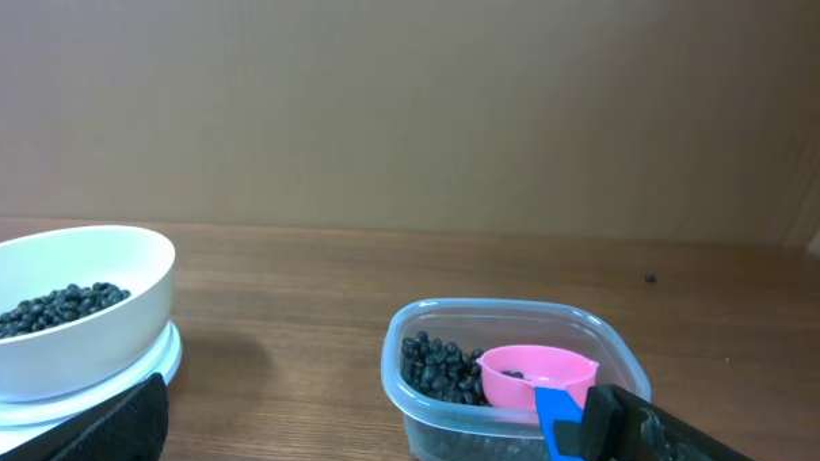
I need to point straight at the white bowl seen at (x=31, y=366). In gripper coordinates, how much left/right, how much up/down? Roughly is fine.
Left: 8 inches, down: 4 inches.

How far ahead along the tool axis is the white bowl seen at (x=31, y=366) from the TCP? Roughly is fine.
5 inches.

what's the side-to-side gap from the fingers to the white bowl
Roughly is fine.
Left: 8 inches.

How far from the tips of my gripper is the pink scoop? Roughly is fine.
10 inches.

